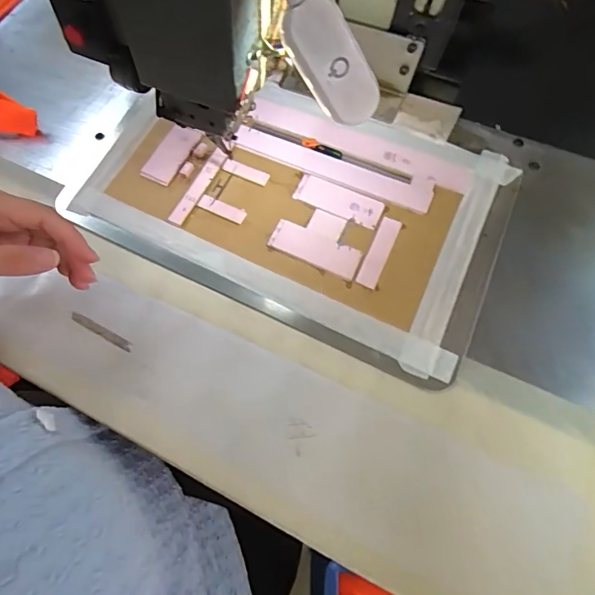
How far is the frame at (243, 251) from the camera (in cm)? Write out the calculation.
Opposite edges: (62, 190), (476, 327)
Actual span ≈ 41.6 cm
Span in pixels = √((476 − 62)² + (327 − 190)²) = 436 px
Focal length ≈ 460 px
Depth = focal length × actual span ÷ span in pixels = 460 × 41.6 ÷ 436 = 43.9 cm
